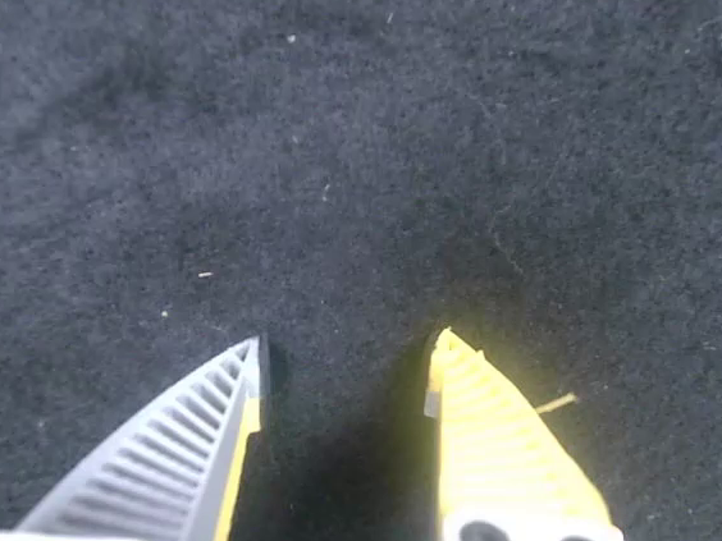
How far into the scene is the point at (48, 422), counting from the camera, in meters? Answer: 0.146m
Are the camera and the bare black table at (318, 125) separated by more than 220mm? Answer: no
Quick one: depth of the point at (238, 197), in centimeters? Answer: 15.2cm
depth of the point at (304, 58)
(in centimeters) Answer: 15.5cm
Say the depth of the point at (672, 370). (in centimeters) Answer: 16.8cm
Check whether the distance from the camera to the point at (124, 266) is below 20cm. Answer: yes
